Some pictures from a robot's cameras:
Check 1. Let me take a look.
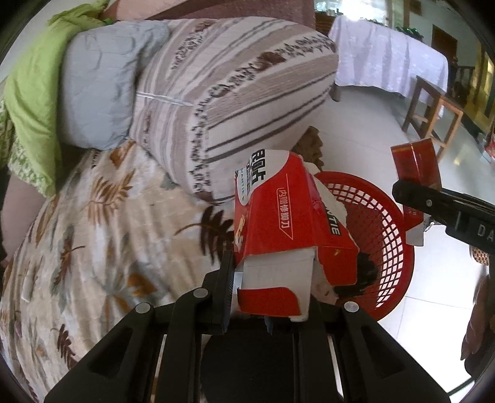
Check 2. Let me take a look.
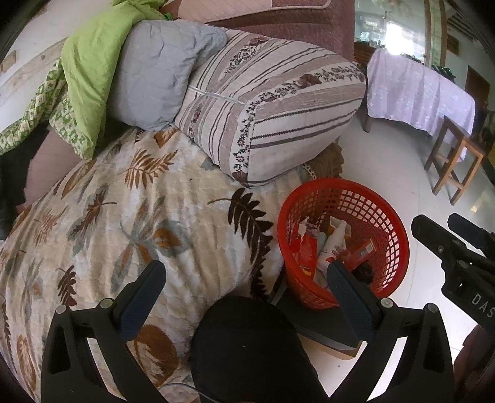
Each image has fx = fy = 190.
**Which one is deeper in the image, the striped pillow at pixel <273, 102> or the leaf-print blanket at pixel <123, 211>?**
That would be the leaf-print blanket.

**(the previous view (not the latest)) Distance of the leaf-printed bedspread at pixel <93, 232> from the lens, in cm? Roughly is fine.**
It's about 25 centimetres away.

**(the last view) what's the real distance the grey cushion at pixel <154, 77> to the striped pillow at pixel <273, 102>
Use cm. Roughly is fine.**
They're about 40 centimetres apart.

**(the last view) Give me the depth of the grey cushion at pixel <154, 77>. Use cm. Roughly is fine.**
The depth is 40 centimetres.

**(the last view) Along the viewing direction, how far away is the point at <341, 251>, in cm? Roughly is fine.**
Approximately 29 centimetres.

